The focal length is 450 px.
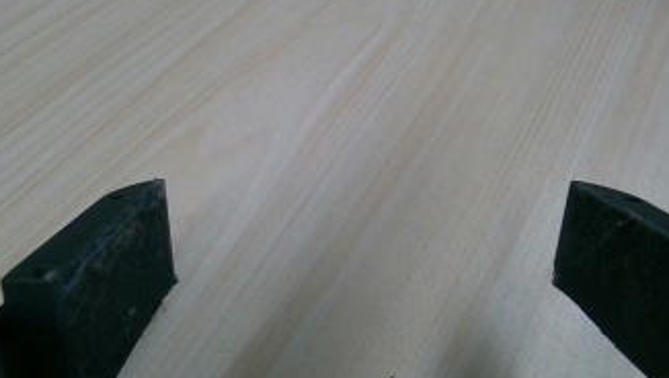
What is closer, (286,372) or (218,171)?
(286,372)

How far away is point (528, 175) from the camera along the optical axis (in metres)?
0.146

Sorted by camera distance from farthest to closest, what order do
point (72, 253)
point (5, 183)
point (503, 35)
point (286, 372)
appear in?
point (503, 35) → point (5, 183) → point (286, 372) → point (72, 253)

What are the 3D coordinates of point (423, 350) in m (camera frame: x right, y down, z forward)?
(0.023, 0.042, 0.120)

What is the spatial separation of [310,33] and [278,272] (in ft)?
0.339

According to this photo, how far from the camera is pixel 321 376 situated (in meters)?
0.117

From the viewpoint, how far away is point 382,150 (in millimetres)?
153

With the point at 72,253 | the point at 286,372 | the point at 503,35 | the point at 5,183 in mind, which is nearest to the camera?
the point at 72,253

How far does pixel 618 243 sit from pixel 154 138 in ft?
0.463

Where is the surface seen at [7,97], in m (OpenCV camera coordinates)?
(-0.129, -0.036, 0.169)

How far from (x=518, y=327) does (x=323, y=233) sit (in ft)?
0.197

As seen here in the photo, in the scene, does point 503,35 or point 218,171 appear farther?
point 503,35

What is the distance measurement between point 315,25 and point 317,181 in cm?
7.7

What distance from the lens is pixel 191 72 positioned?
0.569 ft

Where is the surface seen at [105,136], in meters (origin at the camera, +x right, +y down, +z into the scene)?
(-0.083, -0.019, 0.159)

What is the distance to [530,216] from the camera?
0.139m

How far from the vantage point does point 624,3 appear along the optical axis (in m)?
0.189

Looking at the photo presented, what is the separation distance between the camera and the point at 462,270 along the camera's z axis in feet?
0.429

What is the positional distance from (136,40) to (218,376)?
0.142m

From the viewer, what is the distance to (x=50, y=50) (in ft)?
0.598

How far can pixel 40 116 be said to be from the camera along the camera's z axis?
164mm

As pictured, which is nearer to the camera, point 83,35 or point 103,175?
point 103,175

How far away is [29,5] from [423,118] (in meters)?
0.188
